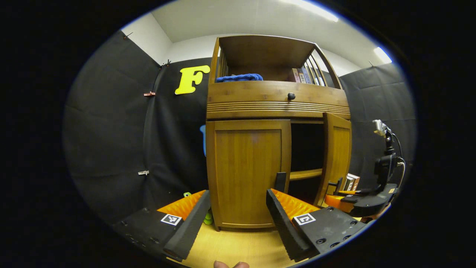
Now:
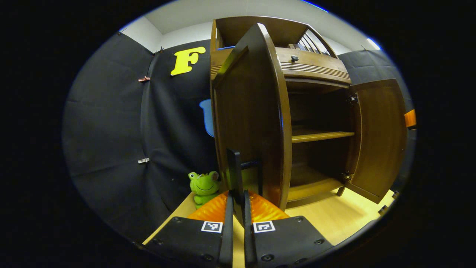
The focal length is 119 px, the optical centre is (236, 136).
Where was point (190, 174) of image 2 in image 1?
[185, 193]
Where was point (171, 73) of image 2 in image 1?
[176, 91]
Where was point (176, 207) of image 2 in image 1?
hidden
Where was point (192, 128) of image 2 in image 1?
[191, 149]
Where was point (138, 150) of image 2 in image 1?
[139, 162]
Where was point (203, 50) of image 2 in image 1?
[207, 69]
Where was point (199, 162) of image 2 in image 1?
[195, 181]
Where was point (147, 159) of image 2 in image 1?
[147, 172]
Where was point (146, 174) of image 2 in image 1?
[144, 185]
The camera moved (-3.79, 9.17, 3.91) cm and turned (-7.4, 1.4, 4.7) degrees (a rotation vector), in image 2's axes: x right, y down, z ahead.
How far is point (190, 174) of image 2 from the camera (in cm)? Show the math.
Same point in image 1: (185, 193)
Lens distortion: too large to triangulate
Depth by eye ≈ 50.2 cm
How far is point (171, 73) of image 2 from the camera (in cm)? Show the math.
Same point in image 1: (176, 91)
Lens distortion: too large to triangulate
Depth by eye ≈ 70.3 cm
